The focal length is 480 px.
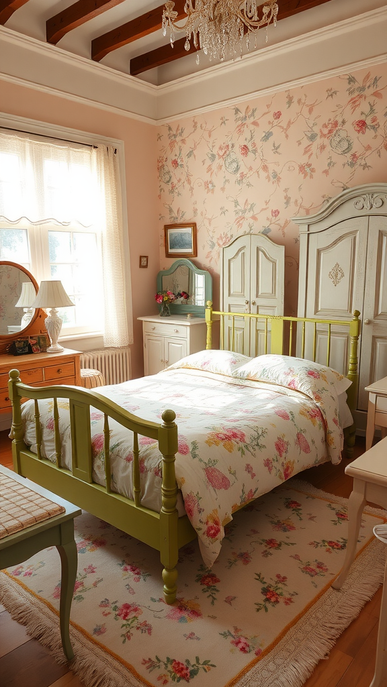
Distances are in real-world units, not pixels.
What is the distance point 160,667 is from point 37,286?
3.13 meters

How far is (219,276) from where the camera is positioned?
4.69m

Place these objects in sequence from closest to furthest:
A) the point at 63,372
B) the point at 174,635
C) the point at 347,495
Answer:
the point at 174,635 → the point at 347,495 → the point at 63,372

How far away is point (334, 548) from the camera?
236cm

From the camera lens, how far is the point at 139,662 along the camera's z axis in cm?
170

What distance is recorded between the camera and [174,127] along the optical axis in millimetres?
4859

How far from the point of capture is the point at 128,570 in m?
2.22

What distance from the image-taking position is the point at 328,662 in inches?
67.4

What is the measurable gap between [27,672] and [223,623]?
28.9 inches

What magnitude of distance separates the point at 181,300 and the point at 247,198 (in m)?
1.20

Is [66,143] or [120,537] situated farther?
[66,143]

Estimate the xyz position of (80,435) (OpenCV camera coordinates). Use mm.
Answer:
(-557, 454, 2365)

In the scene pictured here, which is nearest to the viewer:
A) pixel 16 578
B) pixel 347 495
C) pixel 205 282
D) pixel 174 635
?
pixel 174 635

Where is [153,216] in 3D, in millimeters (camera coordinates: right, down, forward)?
(-427, -1361, 5105)

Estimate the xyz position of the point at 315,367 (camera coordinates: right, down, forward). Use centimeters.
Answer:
(82, 16, 321)

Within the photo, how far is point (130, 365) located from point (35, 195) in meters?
1.88

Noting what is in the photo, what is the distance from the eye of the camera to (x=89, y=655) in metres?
1.73

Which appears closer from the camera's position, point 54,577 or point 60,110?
point 54,577

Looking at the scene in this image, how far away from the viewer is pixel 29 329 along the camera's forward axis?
409 cm

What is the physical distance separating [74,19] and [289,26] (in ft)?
5.57

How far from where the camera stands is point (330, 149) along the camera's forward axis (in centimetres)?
376

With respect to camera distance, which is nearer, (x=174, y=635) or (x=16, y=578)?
(x=174, y=635)

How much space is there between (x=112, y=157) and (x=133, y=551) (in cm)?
355
